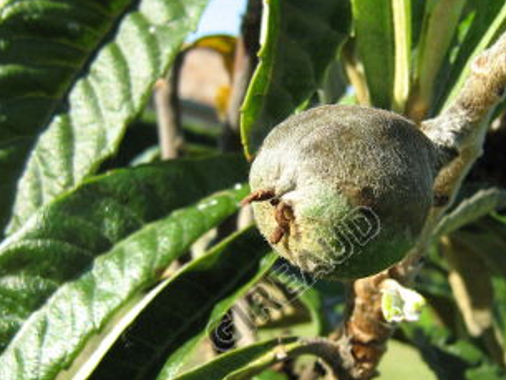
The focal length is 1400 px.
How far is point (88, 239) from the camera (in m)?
0.289
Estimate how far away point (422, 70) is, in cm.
27.8
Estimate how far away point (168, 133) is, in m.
0.374
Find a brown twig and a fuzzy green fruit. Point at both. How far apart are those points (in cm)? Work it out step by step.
Brown twig: at (369, 289), depth ≈ 27.2 cm
Fuzzy green fruit: at (344, 190), depth ≈ 22.1 cm
Difference across the image ≈ 1.9 cm
Depth difference = 27.2 - 22.1 = 5.1 cm
Distance = √(difference across the image² + depth difference²) = √(1.9² + 5.1²) = 5.4 cm
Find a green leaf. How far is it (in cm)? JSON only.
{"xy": [78, 58], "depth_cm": 30.9}
